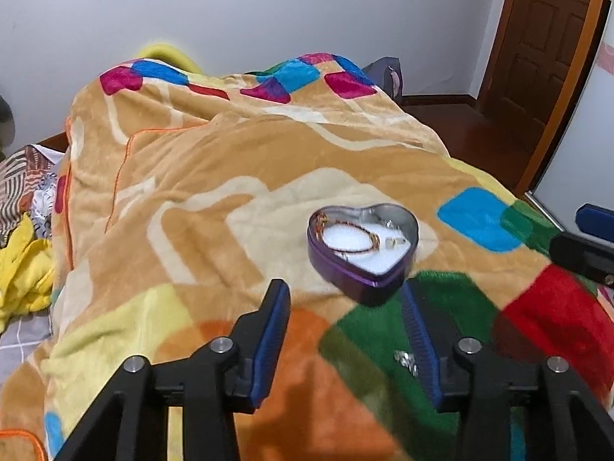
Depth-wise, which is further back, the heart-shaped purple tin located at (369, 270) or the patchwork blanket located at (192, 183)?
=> The patchwork blanket
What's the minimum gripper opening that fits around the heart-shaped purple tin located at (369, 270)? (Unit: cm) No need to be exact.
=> 9 cm
